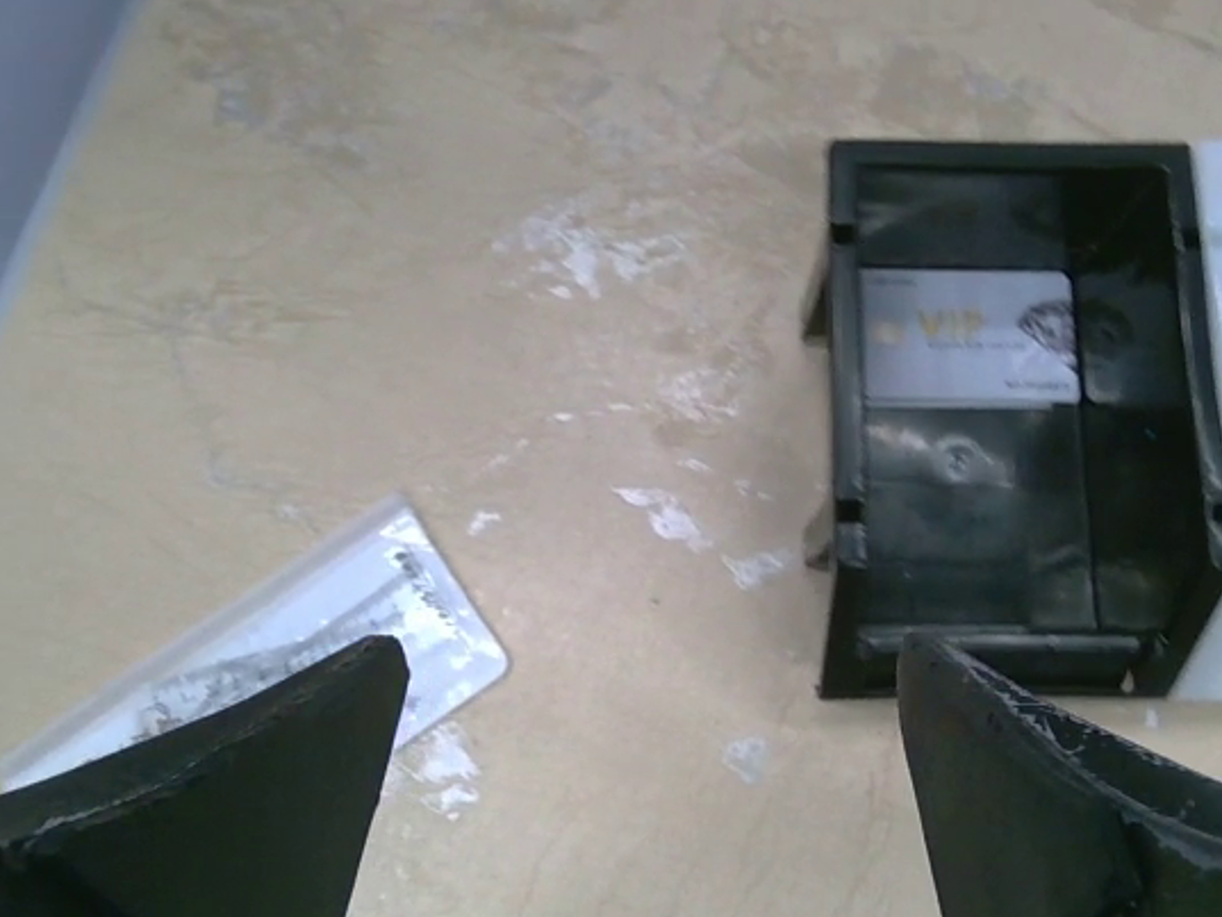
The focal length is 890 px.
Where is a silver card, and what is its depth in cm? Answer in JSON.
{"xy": [970, 340], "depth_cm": 34.9}
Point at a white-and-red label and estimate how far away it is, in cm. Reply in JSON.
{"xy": [301, 638], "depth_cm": 32.9}
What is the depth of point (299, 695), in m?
0.110
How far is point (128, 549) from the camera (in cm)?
34.1
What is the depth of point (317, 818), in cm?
11.2
